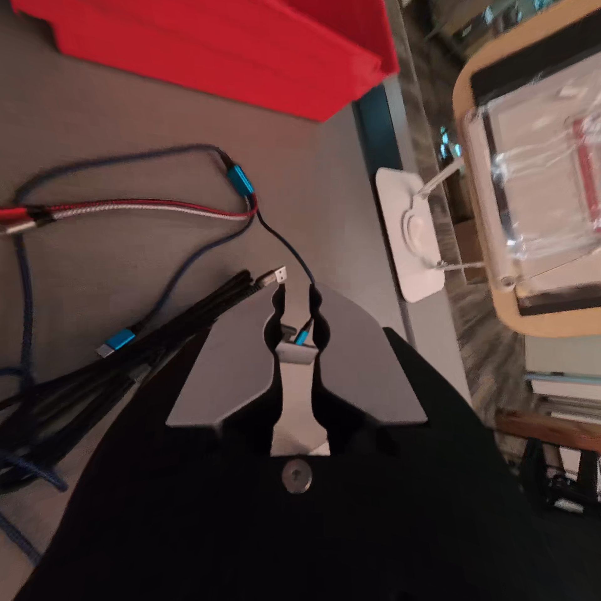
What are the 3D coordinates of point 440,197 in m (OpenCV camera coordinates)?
(1.320, -0.967, 2.372)

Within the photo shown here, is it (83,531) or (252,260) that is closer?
(83,531)

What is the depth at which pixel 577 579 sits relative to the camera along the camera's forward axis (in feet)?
1.921

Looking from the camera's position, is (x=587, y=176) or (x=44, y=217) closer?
(x=44, y=217)

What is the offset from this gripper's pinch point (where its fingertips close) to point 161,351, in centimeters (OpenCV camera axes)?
(-9.9, 4.4, 3.8)

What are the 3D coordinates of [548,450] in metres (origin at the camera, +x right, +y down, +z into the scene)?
(3.220, 1.946, 3.269)

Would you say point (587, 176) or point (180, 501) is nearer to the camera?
point (180, 501)

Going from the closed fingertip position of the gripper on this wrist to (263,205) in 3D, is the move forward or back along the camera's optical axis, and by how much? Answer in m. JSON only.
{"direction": "forward", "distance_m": 0.120}

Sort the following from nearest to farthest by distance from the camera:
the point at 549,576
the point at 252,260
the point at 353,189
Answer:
the point at 549,576, the point at 252,260, the point at 353,189

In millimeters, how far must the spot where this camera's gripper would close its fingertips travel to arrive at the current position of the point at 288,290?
127

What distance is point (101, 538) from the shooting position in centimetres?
4.2

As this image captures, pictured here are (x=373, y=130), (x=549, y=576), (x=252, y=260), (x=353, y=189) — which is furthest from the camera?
(x=373, y=130)

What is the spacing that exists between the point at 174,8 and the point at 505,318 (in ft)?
1.368

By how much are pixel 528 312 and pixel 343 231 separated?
239 millimetres

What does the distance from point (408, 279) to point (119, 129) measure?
0.402 metres

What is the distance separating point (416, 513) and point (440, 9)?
13.079 ft

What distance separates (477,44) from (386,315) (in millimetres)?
4287

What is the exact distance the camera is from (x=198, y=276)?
21.6 centimetres

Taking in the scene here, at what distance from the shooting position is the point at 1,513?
136mm

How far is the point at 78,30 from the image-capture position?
16.2cm

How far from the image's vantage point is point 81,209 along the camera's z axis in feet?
0.554

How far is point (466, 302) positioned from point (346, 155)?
8.492 ft

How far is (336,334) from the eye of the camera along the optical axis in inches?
3.63

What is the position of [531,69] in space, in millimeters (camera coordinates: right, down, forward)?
(241, -242, 263)

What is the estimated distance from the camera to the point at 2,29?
16.0cm

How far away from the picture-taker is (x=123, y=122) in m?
0.195

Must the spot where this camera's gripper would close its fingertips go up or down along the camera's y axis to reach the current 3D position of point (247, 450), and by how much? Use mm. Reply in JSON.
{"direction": "down", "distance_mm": 41}
